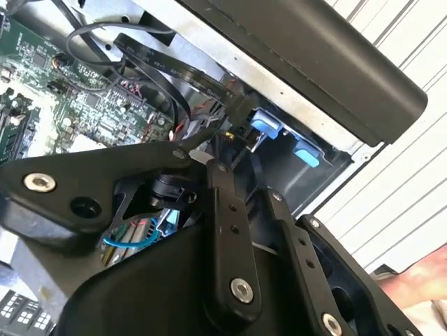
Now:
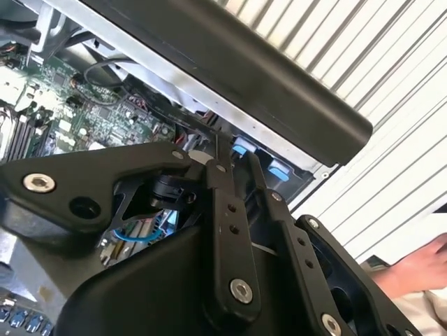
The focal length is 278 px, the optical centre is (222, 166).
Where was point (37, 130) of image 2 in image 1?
[12, 119]
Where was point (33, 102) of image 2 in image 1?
[9, 89]
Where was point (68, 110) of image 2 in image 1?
[49, 97]
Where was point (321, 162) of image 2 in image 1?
[363, 141]
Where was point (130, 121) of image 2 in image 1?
[122, 110]
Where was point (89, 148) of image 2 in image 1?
[75, 142]
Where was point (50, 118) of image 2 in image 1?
[29, 108]
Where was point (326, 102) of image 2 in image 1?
[374, 63]
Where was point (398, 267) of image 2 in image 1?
[406, 275]
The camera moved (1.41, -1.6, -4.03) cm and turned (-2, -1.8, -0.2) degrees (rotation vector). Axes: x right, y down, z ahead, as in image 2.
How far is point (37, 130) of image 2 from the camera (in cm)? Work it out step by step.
In image 1: (12, 119)
Lens distortion: small
With the camera's turn undone = (12, 119) rotated by (2, 1.8, 0.2) degrees = (24, 109)
Disparity in y = 109 - 130 = -21 px
Pixels from centre = 109 - 166 = -57 px
Depth = (focal length * move down - pixels from centre * move ahead) / disparity = (278 * (-1.6) - (-57) * (-4.03)) / (-21) = (-444.8 - 229.71) / (-21) = -674.51 / (-21) = 32.1 cm
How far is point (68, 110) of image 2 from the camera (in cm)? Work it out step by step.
In image 1: (49, 97)
Lens distortion: small
With the camera's turn undone = (49, 97) rotated by (2, 1.8, 0.2) degrees = (60, 87)
Disparity in y = 87 - 110 = -23 px
Pixels from centre = 87 - 166 = -79 px
Depth = (focal length * move down - pixels from centre * move ahead) / disparity = (278 * (-1.6) - (-79) * (-4.03)) / (-23) = (-444.8 - 318.37) / (-23) = -763.17 / (-23) = 33.2 cm
